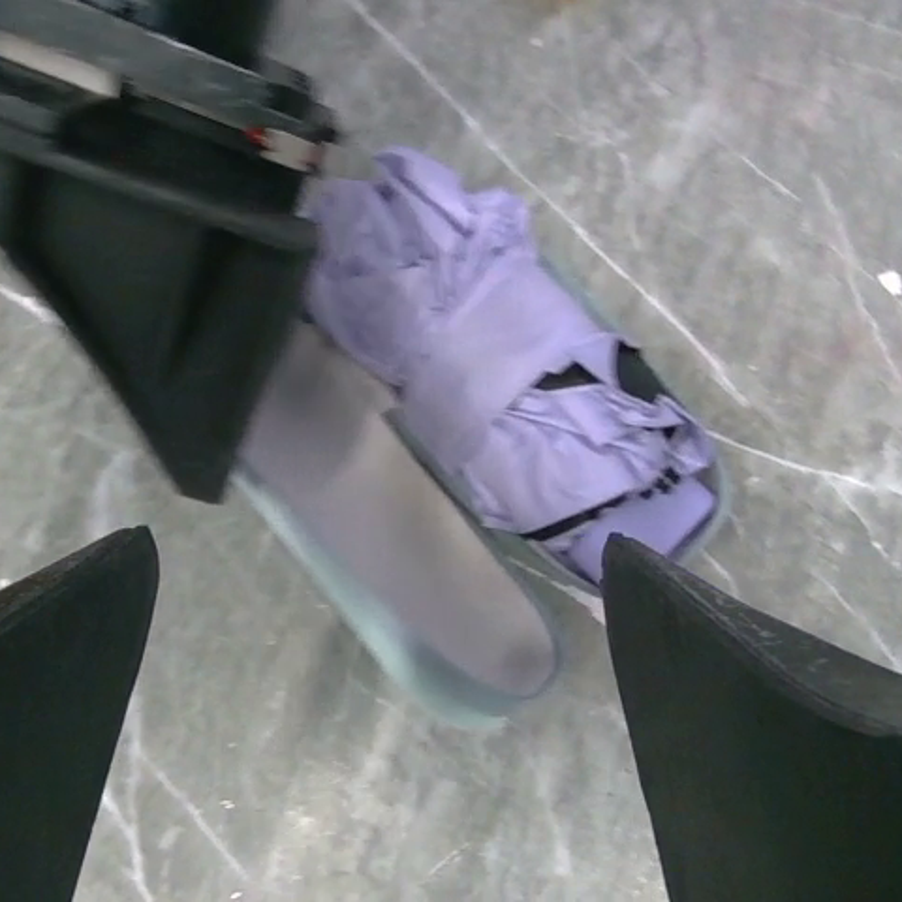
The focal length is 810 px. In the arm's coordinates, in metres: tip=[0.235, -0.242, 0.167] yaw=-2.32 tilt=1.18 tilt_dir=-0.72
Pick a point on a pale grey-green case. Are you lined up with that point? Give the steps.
Pale grey-green case: pixel (440, 602)
Going straight down, the gripper lands at: (417, 627)
Gap right in the image: about 0.008 m
Gap up in the image: about 0.009 m
Image right, in the arm's axes = (cos(yaw), sin(yaw)) = (cos(-2.32), sin(-2.32)) = (-0.681, -0.732)
Image up, in the arm's axes = (-sin(yaw), cos(yaw)) = (0.732, -0.681)
Move = gap right * image right + gap up * image up = 0.008 * (-0.681, -0.732) + 0.009 * (0.732, -0.681) = (0.001, -0.012) m
New position = tip + move = (0.235, -0.242) + (0.001, -0.012) = (0.236, -0.254) m
Distance to move = sqrt(0.001^2 + (-0.012)^2) = 0.012 m
Lined up (within 0.02 m)? 0.012 < 0.02, so yes
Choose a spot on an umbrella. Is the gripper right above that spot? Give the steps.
Umbrella: pixel (480, 357)
Going straight down, the gripper lands at: (417, 627)
Gap right in the image: about 0.023 m
Gap up in the image: about 0.081 m
Image right, in the arm's axes = (cos(yaw), sin(yaw)) = (cos(-2.32), sin(-2.32)) = (-0.681, -0.732)
Image up, in the arm's axes = (-sin(yaw), cos(yaw)) = (0.732, -0.681)
Move = gap right * image right + gap up * image up = 0.023 * (-0.681, -0.732) + 0.081 * (0.732, -0.681) = (0.044, -0.072) m
New position = tip + move = (0.235, -0.242) + (0.044, -0.072) = (0.279, -0.314) m
Distance to move = sqrt(0.044^2 + (-0.072)^2) = 0.084 m
Lined up (within 0.02 m)? 0.084 >= 0.02, so no
